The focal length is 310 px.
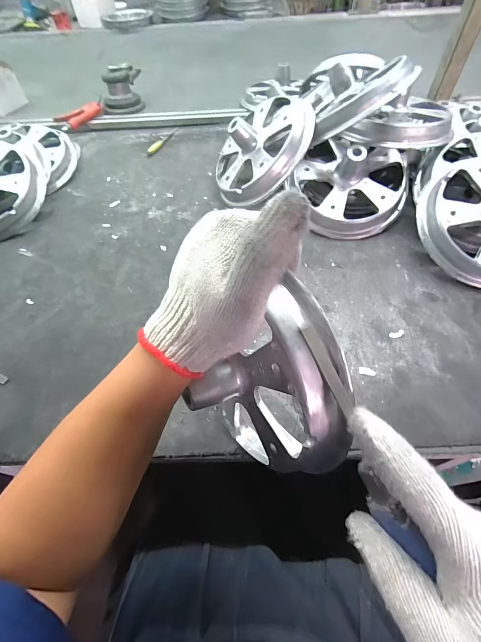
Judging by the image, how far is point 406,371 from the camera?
0.403 meters

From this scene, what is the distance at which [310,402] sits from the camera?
214mm

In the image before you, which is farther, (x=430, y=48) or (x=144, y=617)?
(x=430, y=48)

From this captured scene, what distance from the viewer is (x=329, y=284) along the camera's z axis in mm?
491

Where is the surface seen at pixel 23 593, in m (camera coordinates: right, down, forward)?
(-0.151, 0.190, 0.219)

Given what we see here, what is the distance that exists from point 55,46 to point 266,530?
163.6 centimetres

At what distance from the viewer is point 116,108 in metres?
0.861

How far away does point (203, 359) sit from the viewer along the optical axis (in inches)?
8.94

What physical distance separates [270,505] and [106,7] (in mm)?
1809

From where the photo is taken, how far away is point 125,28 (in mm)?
1219

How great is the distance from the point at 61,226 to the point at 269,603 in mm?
682

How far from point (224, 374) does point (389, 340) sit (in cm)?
27.1

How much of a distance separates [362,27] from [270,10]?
1.333 ft

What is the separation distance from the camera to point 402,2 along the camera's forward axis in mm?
1748

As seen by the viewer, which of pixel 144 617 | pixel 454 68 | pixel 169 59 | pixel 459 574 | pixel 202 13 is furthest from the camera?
pixel 202 13

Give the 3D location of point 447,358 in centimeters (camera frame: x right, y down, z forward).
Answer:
(27.0, 4.9, 40.9)

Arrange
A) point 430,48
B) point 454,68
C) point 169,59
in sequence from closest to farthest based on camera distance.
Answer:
point 454,68
point 430,48
point 169,59

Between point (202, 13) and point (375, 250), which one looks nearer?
point (375, 250)

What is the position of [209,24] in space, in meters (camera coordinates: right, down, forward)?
(-0.124, -1.186, 1.259)

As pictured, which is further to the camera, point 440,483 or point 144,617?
point 144,617

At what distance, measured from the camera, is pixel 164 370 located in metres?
0.223

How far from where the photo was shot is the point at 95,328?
0.469 m

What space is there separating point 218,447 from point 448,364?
0.309 meters
